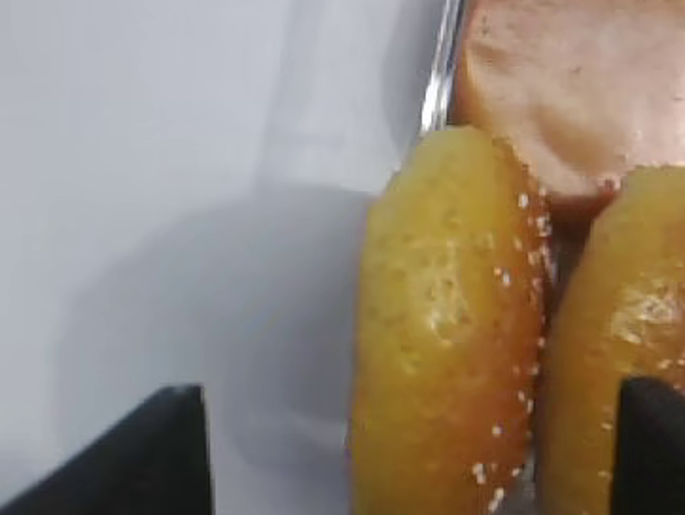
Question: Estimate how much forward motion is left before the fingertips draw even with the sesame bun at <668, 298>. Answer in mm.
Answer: Approx. 65 millimetres

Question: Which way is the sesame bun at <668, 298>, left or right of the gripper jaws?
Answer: Right

